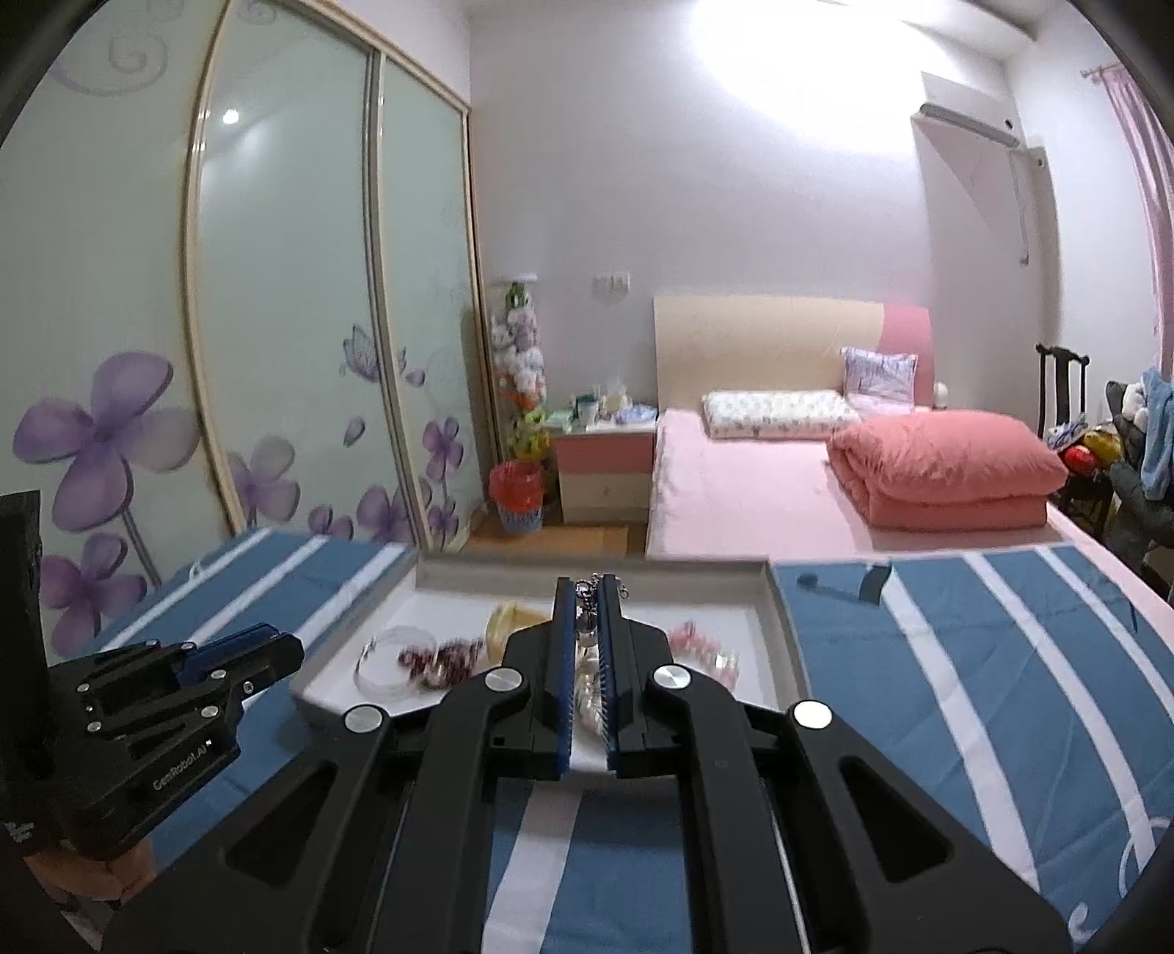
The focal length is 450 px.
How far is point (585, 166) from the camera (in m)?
1.90
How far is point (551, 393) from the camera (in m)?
2.33
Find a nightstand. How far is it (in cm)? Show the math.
Position in the image: (605, 461)
Edges: (603, 424), (608, 522)
Span in pixels = √((608 − 603)² + (522 − 424)²) = 98 px
True span ≈ 46.6 cm
Distance from the camera = focal length × true span ÷ span in pixels = 450 × 46.6 ÷ 98 = 214.0 cm
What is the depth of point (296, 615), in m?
0.37
